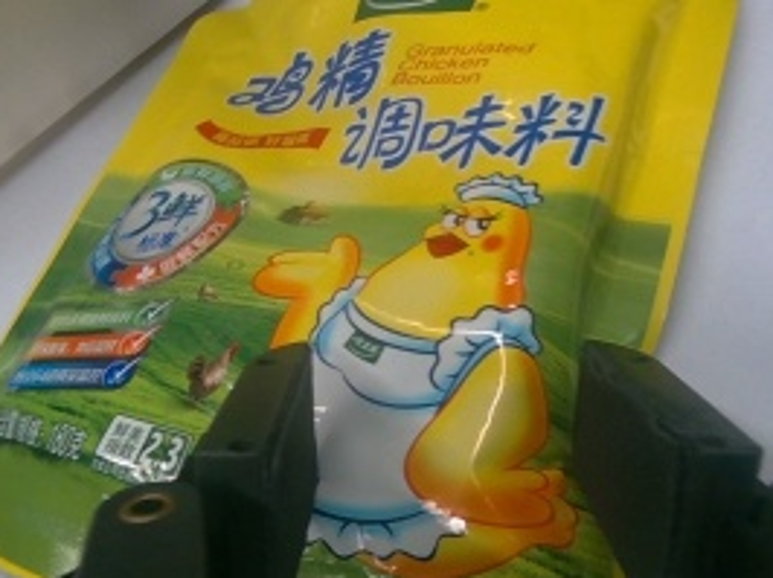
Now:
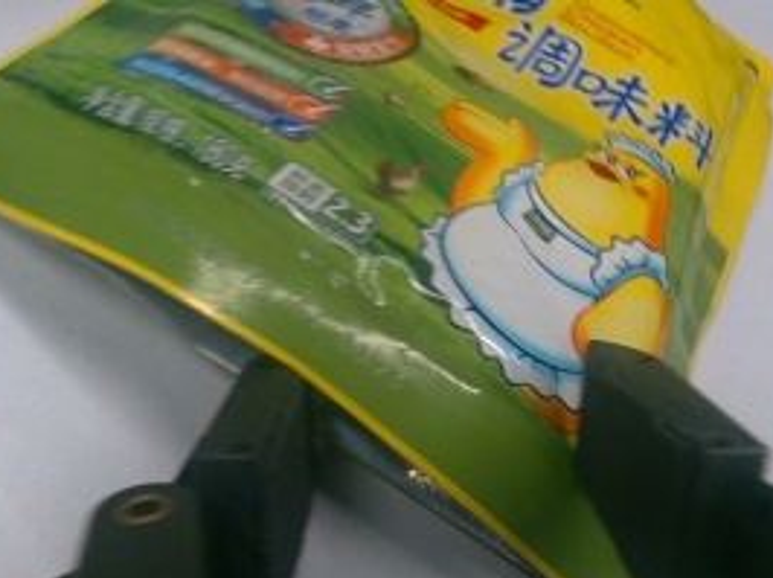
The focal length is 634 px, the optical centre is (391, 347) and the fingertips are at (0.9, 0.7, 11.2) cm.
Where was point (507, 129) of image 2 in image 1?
[325, 258]
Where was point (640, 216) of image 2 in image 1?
[489, 277]
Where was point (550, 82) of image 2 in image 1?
[394, 160]
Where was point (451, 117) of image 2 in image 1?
[264, 278]
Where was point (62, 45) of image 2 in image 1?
out of view
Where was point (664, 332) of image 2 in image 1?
[534, 404]
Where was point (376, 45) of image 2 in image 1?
[196, 241]
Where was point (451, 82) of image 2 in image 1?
[271, 238]
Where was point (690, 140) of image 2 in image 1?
[560, 135]
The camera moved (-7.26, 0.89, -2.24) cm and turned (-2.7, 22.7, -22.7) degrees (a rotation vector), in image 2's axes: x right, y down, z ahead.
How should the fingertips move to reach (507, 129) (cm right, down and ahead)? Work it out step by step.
Same point in image 1: (325, 258)
Lens distortion: small
Corrected for the turn = (325, 258) rotated by (2.7, -22.7, 22.7) degrees = (105, 141)
Shift in x = 105 - 507 = -402 px
Pixels from centre = 105 - 391 = -286 px
Depth = (focal length · move right - pixels from centre · move ahead) / shift = (634 · (-7.26) - (-286) · (-2.24)) / (-402) = (-4602.84 - 640.64) / (-402) = -5243.48 / (-402) = 13.0 cm
Right of the camera = (x - centre x) · depth / focal length = (507 - 391) · 13.0 / 634 = 2.4 cm
Down from the camera = (y - centre y) · depth / focal length = (129 - 347) · 13.0 / 634 = -4.5 cm
Offset = (right, down, depth) - fingertips = (2.4, -4.5, 13.0) - (0.9, 0.7, 11.2) = (1.5, -5.2, 1.8) cm
Would the fingertips close on that exact spot? no
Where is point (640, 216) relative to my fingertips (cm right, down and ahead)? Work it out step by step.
Same point in image 1: (489, 277)
Lens distortion: small
Corrected for the turn = (489, 277) rotated by (2.7, -22.7, 22.7) degrees = (267, 240)
Shift in x = 267 - 640 = -373 px
Pixels from centre = 267 - 391 = -124 px
Depth = (focal length · move right - pixels from centre · move ahead) / shift = (634 · (-7.26) - (-124) · (-2.24)) / (-373) = (-4602.84 - 277.76) / (-373) = -4880.6 / (-373) = 13.1 cm
Right of the camera = (x - centre x) · depth / focal length = (640 - 391) · 13.1 / 634 = 5.1 cm
Down from the camera = (y - centre y) · depth / focal length = (216 - 347) · 13.1 / 634 = -2.7 cm
Offset = (right, down, depth) - fingertips = (5.1, -2.7, 13.1) - (0.9, 0.7, 11.2) = (4.2, -3.4, 1.9) cm
Would the fingertips close on that exact spot? no
